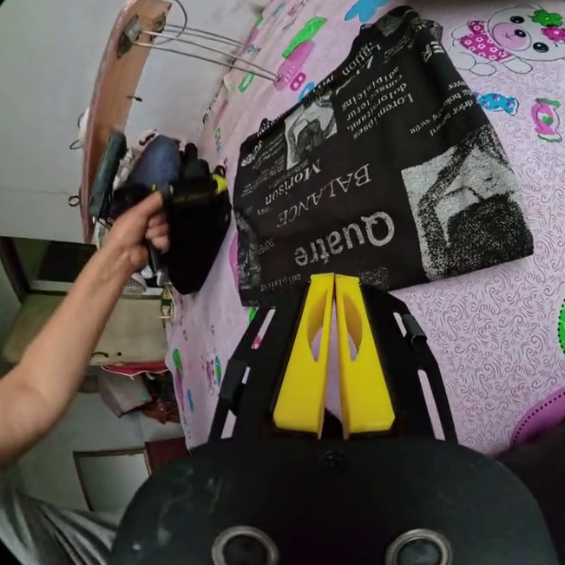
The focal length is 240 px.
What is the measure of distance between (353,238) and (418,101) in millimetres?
147

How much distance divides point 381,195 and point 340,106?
0.146m

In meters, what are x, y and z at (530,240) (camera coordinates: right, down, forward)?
(0.151, -0.025, 0.097)

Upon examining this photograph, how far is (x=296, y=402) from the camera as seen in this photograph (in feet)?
0.215

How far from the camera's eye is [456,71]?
4.92 inches

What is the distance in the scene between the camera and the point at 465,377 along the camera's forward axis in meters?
0.133

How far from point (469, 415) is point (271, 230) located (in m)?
0.302

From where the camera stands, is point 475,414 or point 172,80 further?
point 172,80

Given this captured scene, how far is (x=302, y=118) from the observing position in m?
0.303

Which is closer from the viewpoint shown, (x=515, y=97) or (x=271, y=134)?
(x=515, y=97)

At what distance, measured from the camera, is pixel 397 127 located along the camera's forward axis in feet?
0.589

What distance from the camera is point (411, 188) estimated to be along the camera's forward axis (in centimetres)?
17.1

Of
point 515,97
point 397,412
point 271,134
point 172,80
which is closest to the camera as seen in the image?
point 397,412

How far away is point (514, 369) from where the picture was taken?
10.5 cm

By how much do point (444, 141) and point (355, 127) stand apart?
10.8cm

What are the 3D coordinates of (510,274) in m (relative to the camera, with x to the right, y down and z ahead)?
(0.149, -0.004, 0.114)

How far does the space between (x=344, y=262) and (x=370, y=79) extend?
21.5 centimetres

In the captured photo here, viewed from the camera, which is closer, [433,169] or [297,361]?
[297,361]

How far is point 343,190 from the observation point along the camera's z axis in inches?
9.06

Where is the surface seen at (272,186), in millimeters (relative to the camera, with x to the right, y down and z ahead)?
(-18, -139, 340)

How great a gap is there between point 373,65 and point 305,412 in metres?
0.330

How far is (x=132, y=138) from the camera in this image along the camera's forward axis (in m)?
0.943

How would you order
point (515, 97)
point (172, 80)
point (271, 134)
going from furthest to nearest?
point (172, 80), point (271, 134), point (515, 97)
